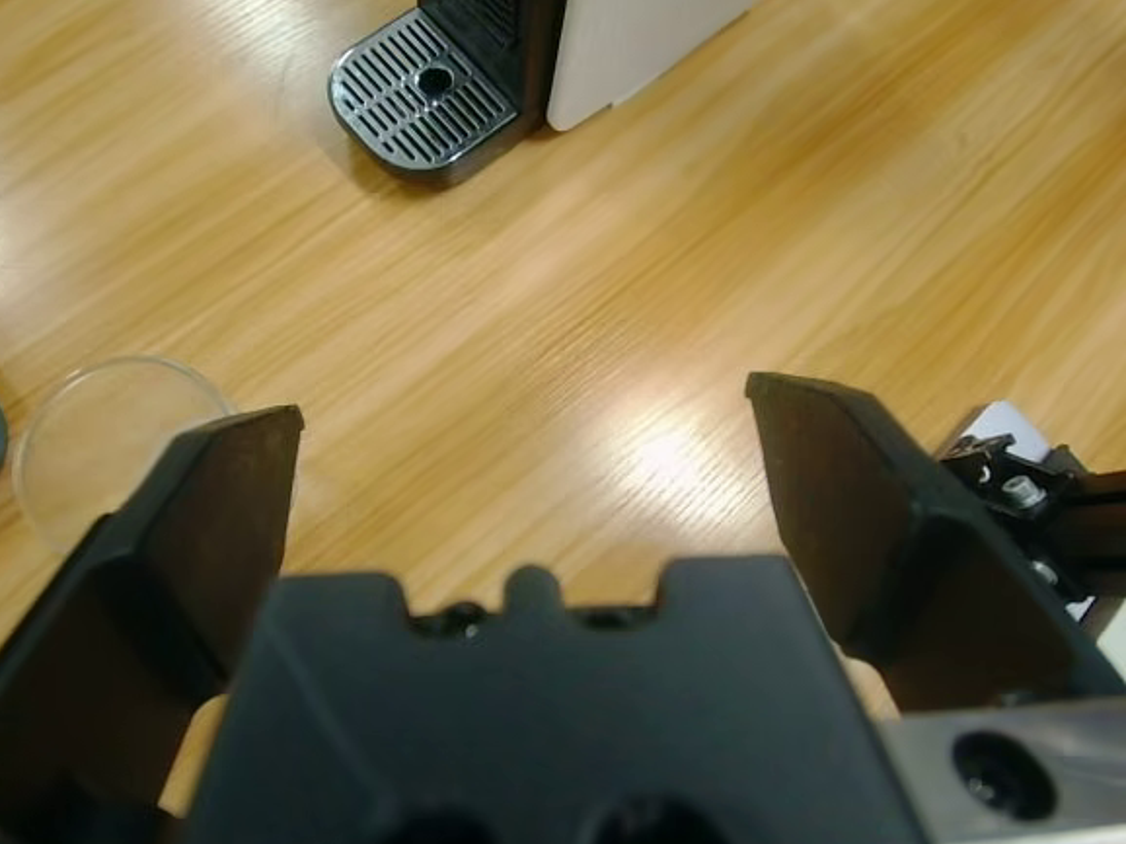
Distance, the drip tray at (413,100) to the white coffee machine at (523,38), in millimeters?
68 mm.
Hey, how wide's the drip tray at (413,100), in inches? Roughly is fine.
3 in.
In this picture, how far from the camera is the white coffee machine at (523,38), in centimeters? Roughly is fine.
26 cm.
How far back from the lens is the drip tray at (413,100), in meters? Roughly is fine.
0.30 m.
